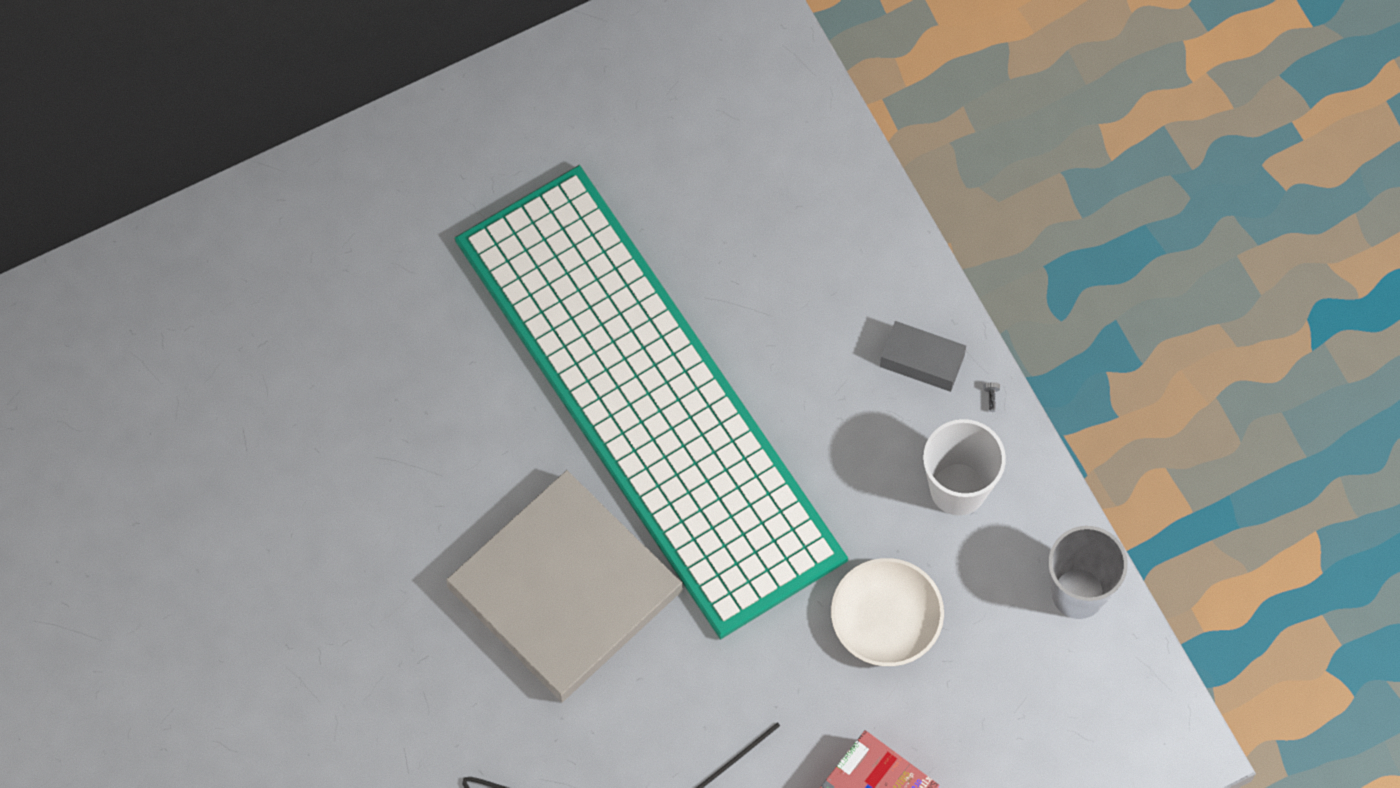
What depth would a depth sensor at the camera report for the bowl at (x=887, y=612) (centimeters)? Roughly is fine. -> 317 cm.
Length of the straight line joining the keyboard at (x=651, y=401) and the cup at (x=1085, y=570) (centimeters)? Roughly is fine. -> 40 cm.
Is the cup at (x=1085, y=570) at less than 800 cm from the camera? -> Yes.
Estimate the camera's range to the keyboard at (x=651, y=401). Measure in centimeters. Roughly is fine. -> 322 cm.
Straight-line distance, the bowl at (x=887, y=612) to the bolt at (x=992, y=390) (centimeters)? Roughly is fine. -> 22 cm.
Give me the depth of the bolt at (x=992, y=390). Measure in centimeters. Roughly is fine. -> 323 cm.
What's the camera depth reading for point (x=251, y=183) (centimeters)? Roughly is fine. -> 331 cm.
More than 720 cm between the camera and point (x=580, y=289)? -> No.
